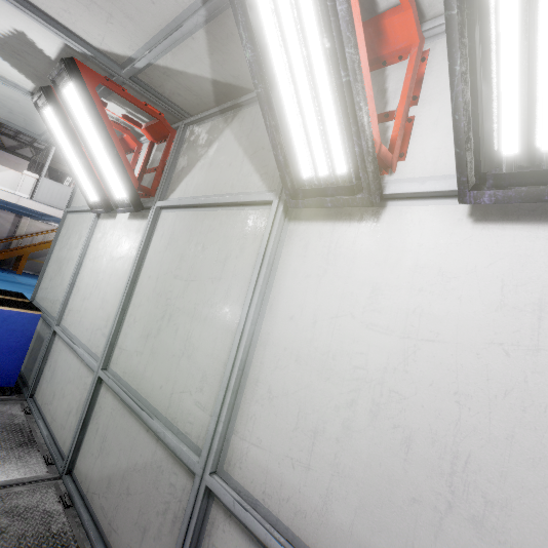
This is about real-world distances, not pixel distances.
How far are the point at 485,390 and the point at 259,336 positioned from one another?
4.21 ft

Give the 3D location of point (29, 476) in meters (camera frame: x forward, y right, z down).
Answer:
(3.35, -2.35, 1.94)

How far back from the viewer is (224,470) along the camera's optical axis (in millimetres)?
2084

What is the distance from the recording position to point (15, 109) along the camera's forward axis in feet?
16.7

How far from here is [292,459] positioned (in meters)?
1.78

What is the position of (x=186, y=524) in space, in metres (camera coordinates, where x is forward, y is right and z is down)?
(2.11, -0.53, 1.52)

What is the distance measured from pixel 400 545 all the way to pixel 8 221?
101 ft

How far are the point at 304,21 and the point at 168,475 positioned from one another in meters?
2.89

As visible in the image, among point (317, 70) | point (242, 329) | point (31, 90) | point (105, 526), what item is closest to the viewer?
point (317, 70)

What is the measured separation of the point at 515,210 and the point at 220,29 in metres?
2.36

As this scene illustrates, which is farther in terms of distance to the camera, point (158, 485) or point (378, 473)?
point (158, 485)

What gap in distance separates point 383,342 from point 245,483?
1.16 meters

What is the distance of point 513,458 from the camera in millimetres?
1175

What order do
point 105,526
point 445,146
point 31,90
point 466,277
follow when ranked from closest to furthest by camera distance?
point 466,277
point 445,146
point 105,526
point 31,90

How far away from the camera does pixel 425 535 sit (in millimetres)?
1304

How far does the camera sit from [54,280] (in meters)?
5.80

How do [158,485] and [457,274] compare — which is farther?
[158,485]

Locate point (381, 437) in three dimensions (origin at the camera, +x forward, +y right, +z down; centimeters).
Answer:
(150, 48, 73)

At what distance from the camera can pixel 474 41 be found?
1126 millimetres

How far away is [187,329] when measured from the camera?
2739 mm

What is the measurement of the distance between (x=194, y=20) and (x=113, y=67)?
1.35m

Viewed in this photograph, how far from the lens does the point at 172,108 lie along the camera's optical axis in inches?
143
